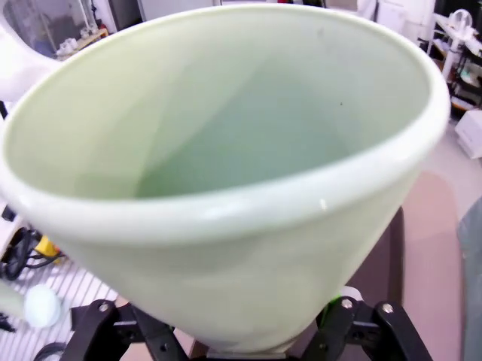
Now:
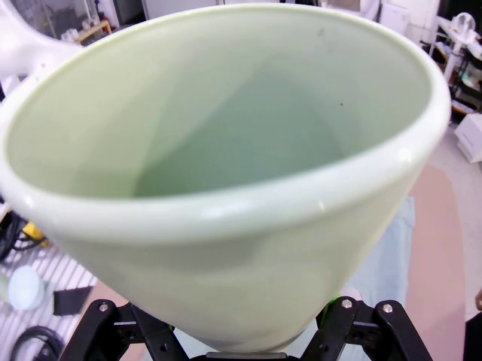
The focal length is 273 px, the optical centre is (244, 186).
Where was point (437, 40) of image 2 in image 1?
[434, 37]
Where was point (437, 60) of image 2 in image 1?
[435, 57]
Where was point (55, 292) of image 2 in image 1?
[71, 309]
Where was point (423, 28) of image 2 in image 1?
[420, 25]
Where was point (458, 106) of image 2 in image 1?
[457, 102]
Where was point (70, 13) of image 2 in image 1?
[68, 21]
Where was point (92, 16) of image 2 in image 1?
[90, 25]
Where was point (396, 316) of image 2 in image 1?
on the gripper
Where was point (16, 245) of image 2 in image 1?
[29, 263]
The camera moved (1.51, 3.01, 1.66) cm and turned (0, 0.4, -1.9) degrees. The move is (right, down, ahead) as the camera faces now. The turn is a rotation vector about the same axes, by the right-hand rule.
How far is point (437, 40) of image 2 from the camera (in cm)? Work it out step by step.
Match in image 1: (434, 37)
Lens distortion: too large to triangulate
Estimated depth: about 198.1 cm
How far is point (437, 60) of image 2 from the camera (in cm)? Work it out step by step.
Match in image 1: (435, 57)
Lens distortion: too large to triangulate
Estimated depth: about 211.1 cm
